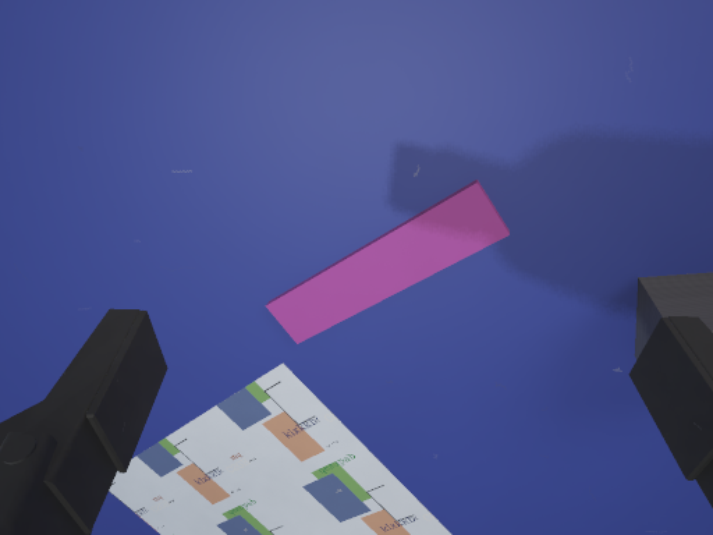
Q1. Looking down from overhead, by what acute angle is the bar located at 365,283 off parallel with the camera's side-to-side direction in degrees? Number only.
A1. 36

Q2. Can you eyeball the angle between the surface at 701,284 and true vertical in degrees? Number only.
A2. 0

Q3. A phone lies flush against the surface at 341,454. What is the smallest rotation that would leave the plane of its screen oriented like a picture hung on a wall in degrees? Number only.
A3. 90

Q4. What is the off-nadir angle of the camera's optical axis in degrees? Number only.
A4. 30

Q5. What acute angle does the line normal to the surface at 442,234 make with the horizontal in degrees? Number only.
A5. 90

